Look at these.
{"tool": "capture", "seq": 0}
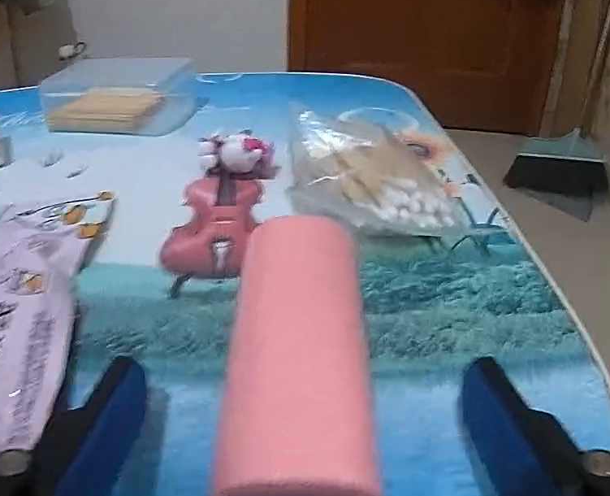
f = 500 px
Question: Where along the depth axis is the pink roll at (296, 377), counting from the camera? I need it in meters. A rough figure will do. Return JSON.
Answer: {"estimate_m": 0.1}

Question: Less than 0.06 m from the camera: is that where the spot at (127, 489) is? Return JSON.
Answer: {"estimate": false}

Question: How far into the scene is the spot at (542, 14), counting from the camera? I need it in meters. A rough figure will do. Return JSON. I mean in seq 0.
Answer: {"estimate_m": 1.4}

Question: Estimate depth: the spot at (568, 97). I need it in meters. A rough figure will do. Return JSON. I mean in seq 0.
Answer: {"estimate_m": 1.4}

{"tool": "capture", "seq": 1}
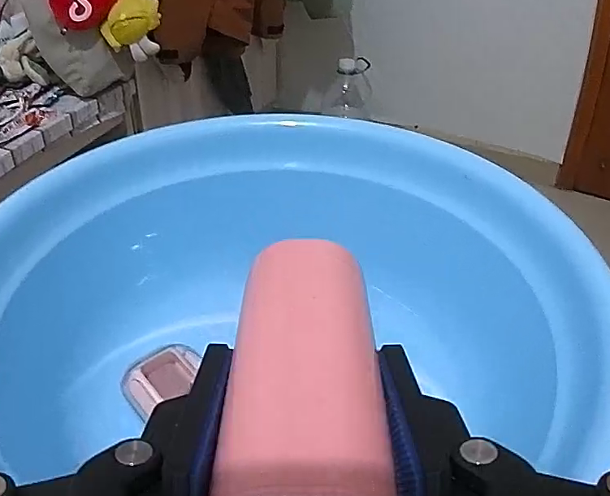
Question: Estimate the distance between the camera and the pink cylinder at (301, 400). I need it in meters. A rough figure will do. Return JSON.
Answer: {"estimate_m": 0.1}

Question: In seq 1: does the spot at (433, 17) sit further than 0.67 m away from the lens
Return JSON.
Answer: {"estimate": true}

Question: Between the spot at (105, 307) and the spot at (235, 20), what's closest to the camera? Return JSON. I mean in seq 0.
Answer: {"estimate": "spot at (105, 307)"}

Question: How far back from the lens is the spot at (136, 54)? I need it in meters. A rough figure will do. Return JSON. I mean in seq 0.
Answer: {"estimate_m": 1.5}

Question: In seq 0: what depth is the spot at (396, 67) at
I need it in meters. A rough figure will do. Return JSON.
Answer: {"estimate_m": 1.5}

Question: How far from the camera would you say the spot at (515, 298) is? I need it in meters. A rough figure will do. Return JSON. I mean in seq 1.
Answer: {"estimate_m": 0.2}

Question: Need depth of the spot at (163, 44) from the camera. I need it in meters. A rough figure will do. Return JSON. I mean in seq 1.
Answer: {"estimate_m": 0.9}

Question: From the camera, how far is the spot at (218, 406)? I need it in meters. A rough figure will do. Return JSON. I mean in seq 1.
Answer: {"estimate_m": 0.1}

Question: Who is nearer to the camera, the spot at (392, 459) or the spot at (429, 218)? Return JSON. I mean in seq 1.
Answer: {"estimate": "spot at (392, 459)"}

